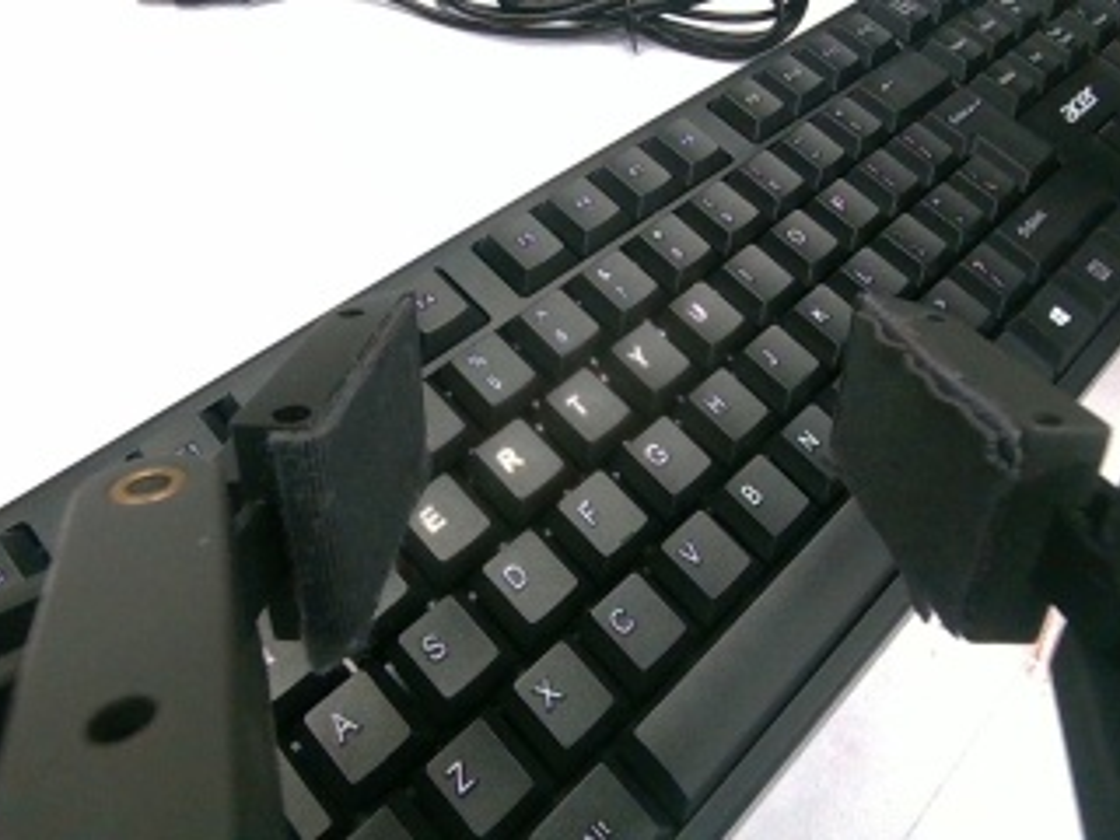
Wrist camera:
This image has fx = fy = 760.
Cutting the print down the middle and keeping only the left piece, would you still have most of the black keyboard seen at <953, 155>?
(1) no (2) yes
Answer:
1
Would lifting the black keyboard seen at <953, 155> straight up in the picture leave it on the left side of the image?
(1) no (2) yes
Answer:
1
